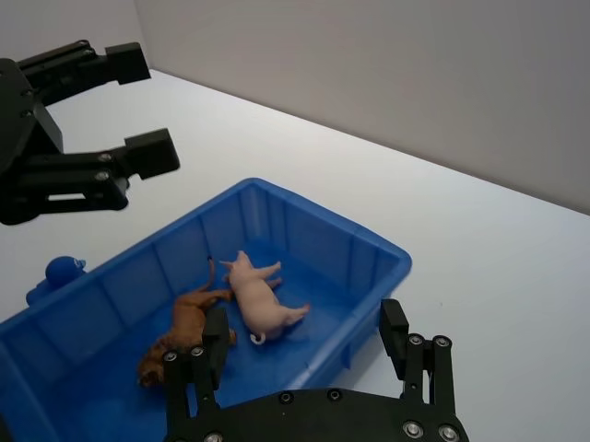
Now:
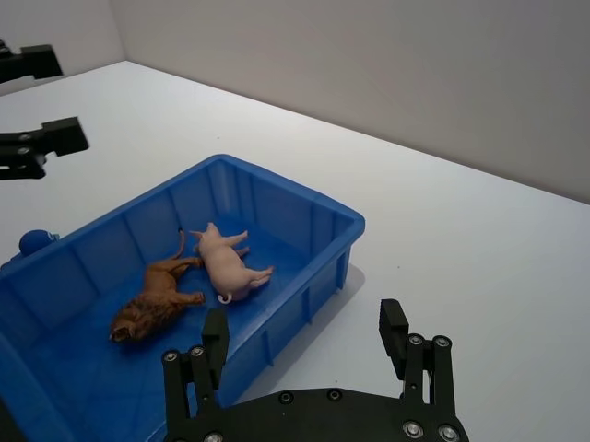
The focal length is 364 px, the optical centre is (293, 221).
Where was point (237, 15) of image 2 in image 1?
[267, 25]
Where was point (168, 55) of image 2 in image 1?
[194, 64]
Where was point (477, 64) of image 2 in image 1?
[527, 83]
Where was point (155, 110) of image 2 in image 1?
[181, 122]
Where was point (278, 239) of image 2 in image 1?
[312, 269]
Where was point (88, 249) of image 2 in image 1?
[116, 281]
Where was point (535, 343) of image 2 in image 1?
out of view
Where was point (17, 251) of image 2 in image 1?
[43, 278]
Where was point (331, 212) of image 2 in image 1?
[373, 247]
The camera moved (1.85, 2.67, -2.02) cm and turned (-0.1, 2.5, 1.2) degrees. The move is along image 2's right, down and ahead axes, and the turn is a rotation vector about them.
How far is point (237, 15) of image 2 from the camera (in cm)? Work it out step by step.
Match in image 1: (267, 25)
Lens distortion: small
With the camera's turn undone = (267, 25) rotated by (0.1, -2.5, -1.2) degrees = (247, 24)
Shift in x = 247 - 237 = 10 px
Pixels from centre = 247 - 293 = -46 px
Depth = (focal length * move right - pixels from centre * move ahead) / shift = (364 * 1.85 - (-46) * (-2.02)) / 10 = (673.4 - 92.92) / 10 = 580.48 / 10 = 58.0 cm
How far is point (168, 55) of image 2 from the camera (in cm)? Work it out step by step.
Match in image 1: (194, 64)
Lens distortion: small
With the camera's turn undone = (194, 64) rotated by (0.1, -2.5, -1.2) degrees = (173, 63)
Shift in y = 63 - 55 = 8 px, too small to triangulate
Depth ≈ 75.1 cm
